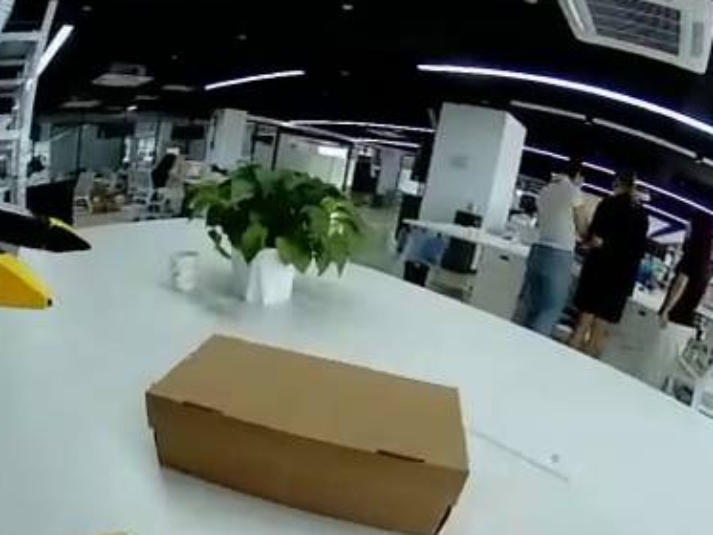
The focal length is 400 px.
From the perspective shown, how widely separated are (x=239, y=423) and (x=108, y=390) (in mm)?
271

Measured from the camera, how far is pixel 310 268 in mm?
1250

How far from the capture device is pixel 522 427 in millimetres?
539

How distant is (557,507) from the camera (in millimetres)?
370

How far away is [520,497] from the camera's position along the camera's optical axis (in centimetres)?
38.2

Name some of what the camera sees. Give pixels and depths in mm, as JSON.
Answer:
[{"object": "small white cup", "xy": [184, 270], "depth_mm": 864}]

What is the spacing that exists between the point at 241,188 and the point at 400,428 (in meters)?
0.546

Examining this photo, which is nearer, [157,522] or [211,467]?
[157,522]

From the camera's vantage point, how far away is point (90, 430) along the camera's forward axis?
0.362 meters

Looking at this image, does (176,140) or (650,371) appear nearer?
(650,371)

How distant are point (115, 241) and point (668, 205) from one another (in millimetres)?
6839

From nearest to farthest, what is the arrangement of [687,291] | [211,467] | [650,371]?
[211,467] → [687,291] → [650,371]

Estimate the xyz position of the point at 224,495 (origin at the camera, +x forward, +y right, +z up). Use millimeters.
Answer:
(322, -127, -211)

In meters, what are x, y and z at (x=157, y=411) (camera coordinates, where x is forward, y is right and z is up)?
(0.324, -0.186, -0.126)

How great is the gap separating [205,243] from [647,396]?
145.9cm

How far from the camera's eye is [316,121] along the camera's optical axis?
6.272m

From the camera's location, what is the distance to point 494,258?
3.223m

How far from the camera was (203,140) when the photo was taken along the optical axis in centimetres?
663.4
